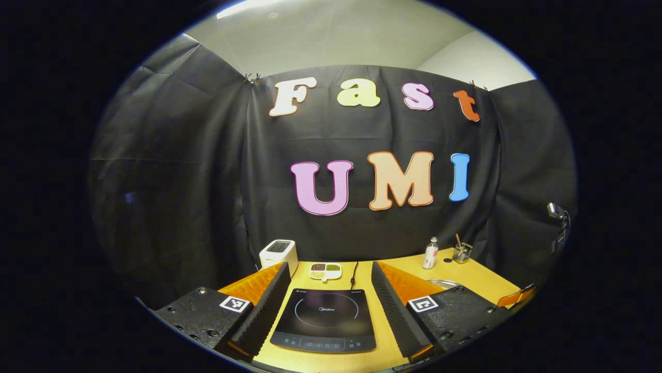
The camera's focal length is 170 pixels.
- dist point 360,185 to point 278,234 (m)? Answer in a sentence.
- It's about 0.538 m.
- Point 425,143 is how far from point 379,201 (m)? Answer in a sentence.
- It's about 0.415 m.
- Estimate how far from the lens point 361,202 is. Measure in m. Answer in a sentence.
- It's roughly 0.775 m from the lens.
